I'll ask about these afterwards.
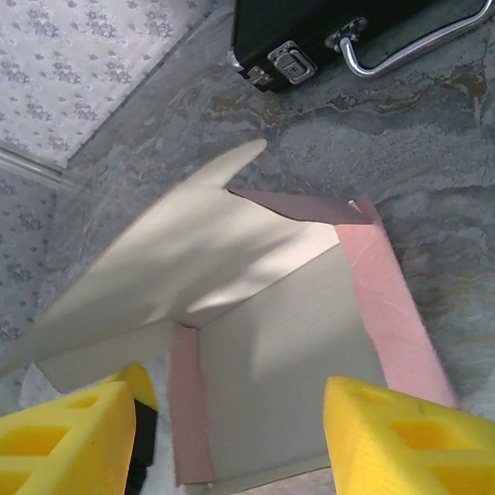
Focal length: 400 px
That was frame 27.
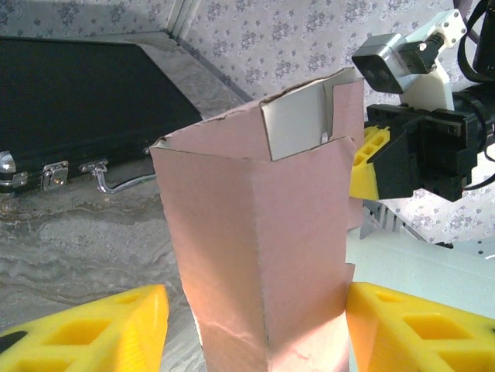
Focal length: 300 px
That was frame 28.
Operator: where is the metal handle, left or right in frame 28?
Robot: left
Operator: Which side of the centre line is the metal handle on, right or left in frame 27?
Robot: right
